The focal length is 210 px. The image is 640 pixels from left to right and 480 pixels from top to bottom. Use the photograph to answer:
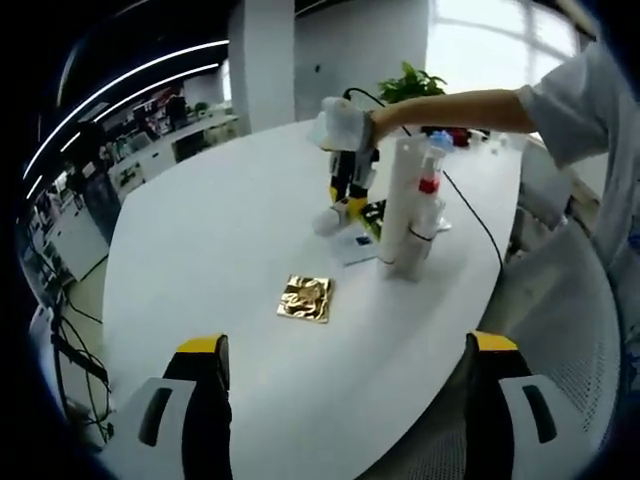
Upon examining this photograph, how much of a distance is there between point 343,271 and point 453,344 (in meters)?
0.179

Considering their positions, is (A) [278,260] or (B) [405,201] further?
(A) [278,260]

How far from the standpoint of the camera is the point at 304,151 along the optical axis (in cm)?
66.1

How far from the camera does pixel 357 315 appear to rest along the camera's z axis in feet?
0.811

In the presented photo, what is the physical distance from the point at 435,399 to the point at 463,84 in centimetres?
240.0

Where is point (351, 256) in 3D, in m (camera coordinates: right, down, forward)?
(0.017, 0.015, 0.314)

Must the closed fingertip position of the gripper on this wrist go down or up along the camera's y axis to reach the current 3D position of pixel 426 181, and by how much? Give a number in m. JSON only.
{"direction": "up", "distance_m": 0.126}

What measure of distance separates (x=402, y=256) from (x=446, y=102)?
23.2 cm

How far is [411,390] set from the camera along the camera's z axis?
0.177m

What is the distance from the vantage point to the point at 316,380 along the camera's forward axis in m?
0.190

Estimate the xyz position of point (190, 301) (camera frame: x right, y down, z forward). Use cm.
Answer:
(-22.2, 8.2, 25.0)

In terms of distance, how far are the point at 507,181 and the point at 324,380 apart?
85.2 cm

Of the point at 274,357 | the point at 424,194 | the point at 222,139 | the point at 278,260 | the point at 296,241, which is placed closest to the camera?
the point at 274,357

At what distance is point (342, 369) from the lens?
0.654 ft

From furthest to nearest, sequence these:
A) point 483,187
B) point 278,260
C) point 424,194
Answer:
point 483,187
point 278,260
point 424,194

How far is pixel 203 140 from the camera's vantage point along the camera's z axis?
91.61 inches

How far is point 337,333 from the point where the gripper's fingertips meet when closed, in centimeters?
11.7

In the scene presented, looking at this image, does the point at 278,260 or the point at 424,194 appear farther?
the point at 278,260

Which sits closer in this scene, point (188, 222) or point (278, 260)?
point (278, 260)

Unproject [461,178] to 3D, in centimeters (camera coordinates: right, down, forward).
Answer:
(36.6, -20.5, 54.0)

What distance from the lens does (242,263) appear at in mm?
305

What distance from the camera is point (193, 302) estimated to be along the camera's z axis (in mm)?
249

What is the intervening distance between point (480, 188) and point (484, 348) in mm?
587

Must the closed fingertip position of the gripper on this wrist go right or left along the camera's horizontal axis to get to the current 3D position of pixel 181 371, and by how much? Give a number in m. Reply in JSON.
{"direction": "left", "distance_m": 0.063}

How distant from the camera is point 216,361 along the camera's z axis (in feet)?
0.233

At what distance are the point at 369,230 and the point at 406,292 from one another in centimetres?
13.0

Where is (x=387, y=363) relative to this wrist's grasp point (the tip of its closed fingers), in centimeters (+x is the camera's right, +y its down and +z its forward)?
(5.4, 7.7, 7.8)
